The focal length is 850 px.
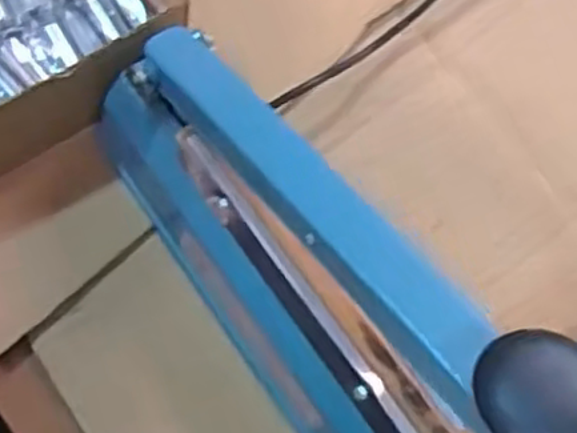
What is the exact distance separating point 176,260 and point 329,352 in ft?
0.392

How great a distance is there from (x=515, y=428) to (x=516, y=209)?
28.2cm

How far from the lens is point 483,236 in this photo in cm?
55.4

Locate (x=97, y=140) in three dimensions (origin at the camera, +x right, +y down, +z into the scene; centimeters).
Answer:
(-12.2, -4.9, 53.2)

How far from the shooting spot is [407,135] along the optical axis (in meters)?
0.571

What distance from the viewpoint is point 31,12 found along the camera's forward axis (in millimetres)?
517

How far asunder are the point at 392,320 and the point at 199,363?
18.2cm

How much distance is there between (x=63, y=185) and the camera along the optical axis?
532mm

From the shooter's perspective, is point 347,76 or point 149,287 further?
point 347,76

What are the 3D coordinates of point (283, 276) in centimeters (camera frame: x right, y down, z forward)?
(-0.3, 3.1, 44.9)

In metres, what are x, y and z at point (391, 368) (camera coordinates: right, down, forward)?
(0.050, 0.074, 0.431)

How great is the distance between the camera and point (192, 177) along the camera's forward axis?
0.470 m

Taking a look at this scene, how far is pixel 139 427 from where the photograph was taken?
0.503m

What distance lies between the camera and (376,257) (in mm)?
371

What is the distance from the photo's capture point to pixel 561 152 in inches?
22.93

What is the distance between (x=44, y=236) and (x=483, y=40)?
32.7 cm

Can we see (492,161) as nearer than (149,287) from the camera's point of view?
No

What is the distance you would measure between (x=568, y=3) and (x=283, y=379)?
33.7cm

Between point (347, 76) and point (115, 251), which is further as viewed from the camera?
point (347, 76)

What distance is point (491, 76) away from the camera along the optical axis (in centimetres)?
59.4

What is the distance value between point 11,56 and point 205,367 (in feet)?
0.734
